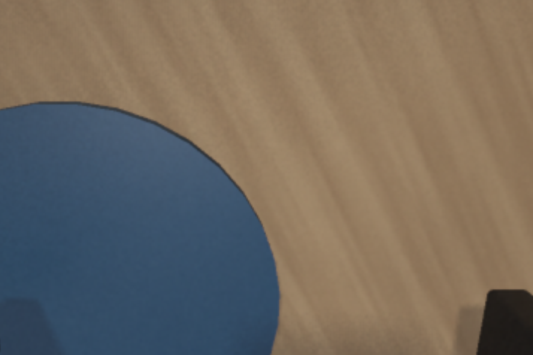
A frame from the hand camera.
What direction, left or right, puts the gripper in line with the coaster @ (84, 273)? left
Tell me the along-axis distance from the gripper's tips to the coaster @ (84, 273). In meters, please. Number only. 0.015
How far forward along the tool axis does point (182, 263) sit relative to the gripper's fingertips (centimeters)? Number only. 1.5
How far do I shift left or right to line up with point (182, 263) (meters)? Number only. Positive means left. 0.012
